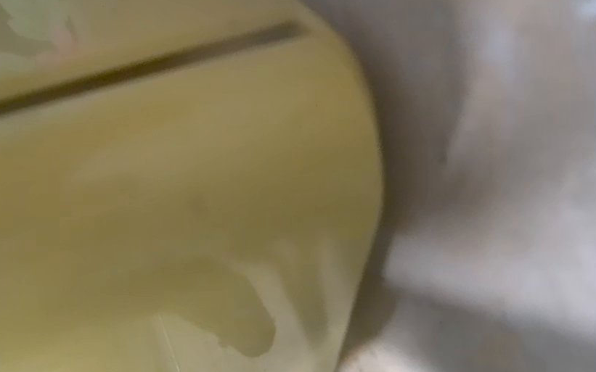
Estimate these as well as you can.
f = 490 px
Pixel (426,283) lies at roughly 7 centimetres from the camera.
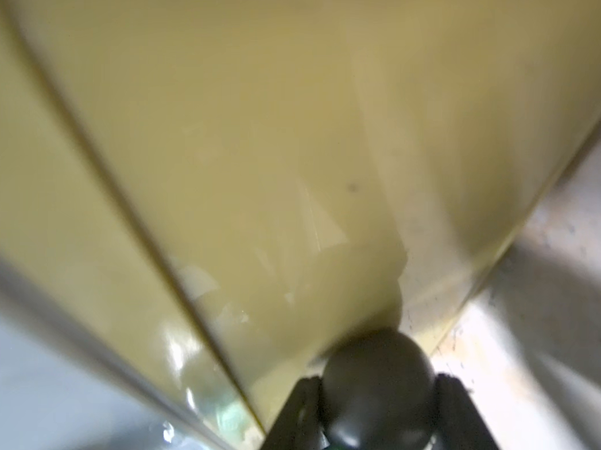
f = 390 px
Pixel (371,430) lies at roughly 8 centimetres from the camera.
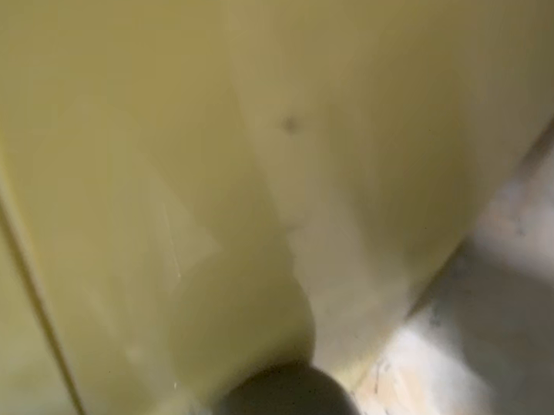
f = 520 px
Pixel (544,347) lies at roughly 8 centimetres from the camera.
